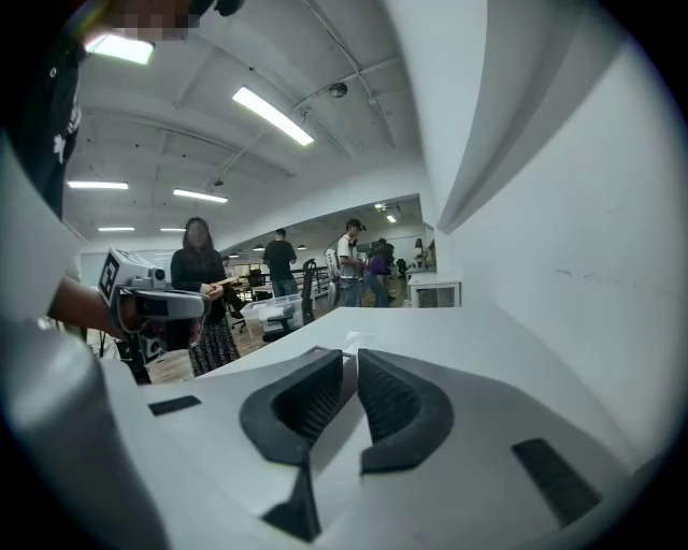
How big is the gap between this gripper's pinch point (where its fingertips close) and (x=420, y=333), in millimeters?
625

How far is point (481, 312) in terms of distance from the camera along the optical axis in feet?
2.18

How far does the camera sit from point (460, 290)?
1.60 metres

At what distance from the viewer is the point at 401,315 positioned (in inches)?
33.78

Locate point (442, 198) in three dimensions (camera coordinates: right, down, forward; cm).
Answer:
(92.1, -69.2, 131.7)

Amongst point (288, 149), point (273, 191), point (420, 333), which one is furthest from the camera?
point (273, 191)

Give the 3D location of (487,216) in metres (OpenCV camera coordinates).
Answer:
(0.820, -0.315, 0.724)

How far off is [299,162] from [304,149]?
18.98 inches

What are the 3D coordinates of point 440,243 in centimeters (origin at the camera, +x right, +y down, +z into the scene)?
(151.8, -44.5, 233.8)

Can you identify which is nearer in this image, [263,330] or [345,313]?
[345,313]

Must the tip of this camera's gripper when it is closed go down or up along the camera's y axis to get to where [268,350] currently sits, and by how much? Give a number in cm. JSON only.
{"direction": "down", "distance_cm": 27.3}

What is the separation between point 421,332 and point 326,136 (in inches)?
129.10

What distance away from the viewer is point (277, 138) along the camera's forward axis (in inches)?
90.52

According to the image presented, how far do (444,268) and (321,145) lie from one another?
314.1 centimetres

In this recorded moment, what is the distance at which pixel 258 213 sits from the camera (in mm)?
4334

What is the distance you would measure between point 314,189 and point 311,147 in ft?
3.07

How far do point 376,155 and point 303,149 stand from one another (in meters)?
1.46

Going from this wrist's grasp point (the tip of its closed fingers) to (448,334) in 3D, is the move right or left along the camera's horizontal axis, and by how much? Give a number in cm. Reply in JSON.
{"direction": "right", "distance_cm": 41.0}

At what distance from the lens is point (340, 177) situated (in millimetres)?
3144

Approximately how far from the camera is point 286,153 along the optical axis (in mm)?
2772

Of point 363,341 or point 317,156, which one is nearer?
point 363,341

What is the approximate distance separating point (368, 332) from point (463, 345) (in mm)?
387

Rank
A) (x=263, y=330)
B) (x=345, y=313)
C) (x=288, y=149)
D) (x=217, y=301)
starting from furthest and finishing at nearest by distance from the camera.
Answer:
(x=288, y=149)
(x=263, y=330)
(x=217, y=301)
(x=345, y=313)

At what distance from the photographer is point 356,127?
215.2 cm

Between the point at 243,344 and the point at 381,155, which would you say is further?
the point at 381,155

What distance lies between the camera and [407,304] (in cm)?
285.6

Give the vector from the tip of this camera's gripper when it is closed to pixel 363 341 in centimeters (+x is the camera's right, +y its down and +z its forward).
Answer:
(8.3, 22.7, 50.7)
